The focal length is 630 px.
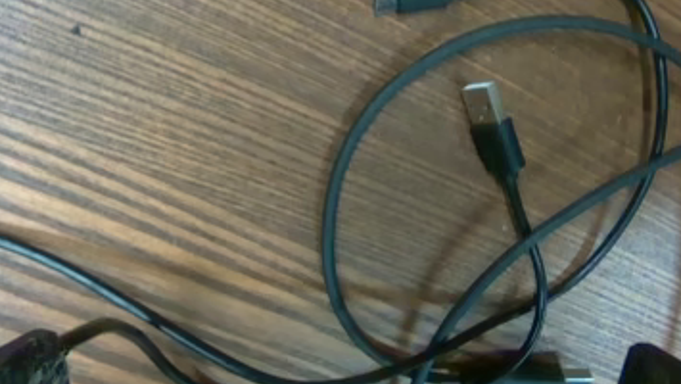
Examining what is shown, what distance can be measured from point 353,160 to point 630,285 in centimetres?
12.1

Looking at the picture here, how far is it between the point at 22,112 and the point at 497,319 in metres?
0.16

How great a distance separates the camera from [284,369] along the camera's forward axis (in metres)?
0.20

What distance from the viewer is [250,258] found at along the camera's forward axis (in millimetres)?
188

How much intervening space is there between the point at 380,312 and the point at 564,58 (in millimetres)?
103

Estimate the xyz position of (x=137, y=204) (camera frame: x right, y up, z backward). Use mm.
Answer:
(-57, -3, -175)

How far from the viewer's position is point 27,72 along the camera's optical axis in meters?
0.16

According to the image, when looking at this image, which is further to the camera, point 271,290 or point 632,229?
point 632,229

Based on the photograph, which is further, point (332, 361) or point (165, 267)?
point (332, 361)

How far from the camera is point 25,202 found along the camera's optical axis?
0.17 metres

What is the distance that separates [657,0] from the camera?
0.683 feet

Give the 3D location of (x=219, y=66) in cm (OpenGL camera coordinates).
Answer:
(-3.4, 3.5, -17.2)

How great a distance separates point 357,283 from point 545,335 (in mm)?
76

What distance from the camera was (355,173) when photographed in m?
0.19

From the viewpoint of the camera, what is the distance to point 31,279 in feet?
0.56

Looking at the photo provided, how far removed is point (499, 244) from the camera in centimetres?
21.2

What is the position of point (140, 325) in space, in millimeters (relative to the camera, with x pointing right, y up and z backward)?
(-57, -38, -183)

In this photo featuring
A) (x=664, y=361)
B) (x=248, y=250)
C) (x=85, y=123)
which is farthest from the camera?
(x=248, y=250)

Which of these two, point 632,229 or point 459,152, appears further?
point 632,229

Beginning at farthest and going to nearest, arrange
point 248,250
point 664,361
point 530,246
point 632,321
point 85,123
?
point 632,321, point 530,246, point 248,250, point 85,123, point 664,361

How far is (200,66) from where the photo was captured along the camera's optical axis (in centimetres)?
17.1

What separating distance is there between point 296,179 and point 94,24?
7.0cm
